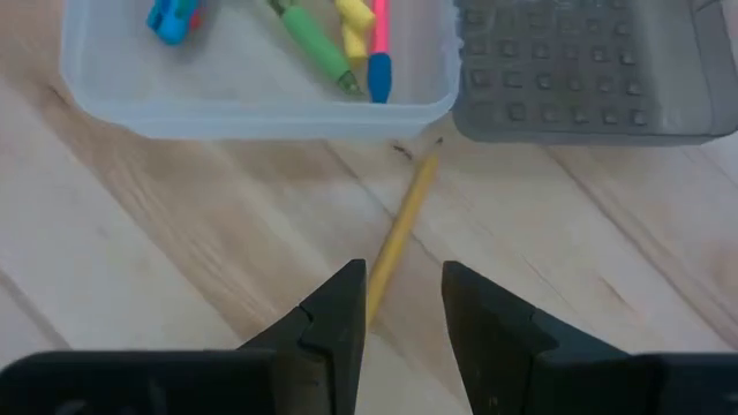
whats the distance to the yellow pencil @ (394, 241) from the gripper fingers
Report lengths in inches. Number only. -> 2.0
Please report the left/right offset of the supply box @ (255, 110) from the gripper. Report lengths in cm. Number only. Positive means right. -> -5.0
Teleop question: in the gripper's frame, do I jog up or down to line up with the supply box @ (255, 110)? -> up
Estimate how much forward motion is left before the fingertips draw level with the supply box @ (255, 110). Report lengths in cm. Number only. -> 3.4
